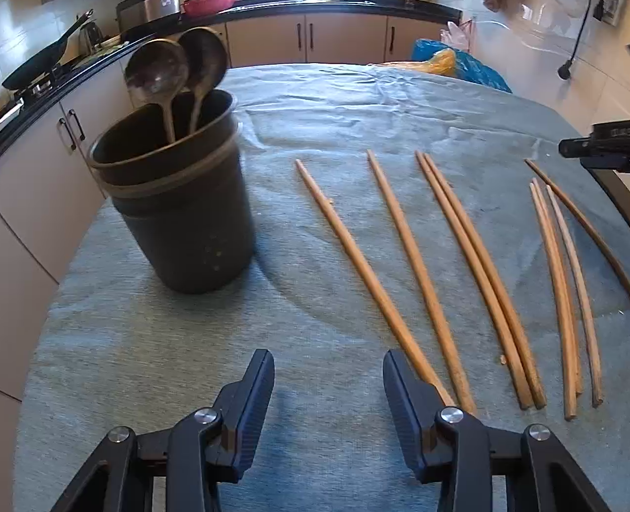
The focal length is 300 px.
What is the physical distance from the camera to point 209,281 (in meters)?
0.177

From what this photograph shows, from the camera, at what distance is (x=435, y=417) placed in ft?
0.232

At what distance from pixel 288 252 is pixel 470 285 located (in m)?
0.125

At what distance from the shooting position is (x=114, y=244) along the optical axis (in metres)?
0.210

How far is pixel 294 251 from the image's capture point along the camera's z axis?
0.663ft

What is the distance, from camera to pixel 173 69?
13.5 centimetres

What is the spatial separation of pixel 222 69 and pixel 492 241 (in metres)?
0.220

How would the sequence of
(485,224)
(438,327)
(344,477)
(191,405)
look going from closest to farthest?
1. (344,477)
2. (191,405)
3. (438,327)
4. (485,224)

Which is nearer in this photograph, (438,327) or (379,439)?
(379,439)

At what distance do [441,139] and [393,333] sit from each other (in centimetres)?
24.3

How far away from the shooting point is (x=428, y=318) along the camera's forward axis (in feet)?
0.556

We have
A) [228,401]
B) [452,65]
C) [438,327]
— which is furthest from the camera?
[452,65]

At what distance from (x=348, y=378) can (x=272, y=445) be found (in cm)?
5.3

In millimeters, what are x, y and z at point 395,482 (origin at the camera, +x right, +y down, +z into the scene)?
(37, 107, 111)

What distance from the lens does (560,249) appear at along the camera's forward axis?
0.203 meters

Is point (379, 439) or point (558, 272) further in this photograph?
point (558, 272)

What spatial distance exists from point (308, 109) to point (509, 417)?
14.36 inches

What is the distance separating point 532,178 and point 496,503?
31.5cm

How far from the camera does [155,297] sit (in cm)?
18.0

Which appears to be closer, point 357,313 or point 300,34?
point 357,313

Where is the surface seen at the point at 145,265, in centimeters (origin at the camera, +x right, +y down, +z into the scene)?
(-12.4, 0.5, 19.7)

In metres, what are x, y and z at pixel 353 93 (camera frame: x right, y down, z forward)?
(0.051, -0.228, 0.378)

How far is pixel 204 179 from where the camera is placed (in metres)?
0.130
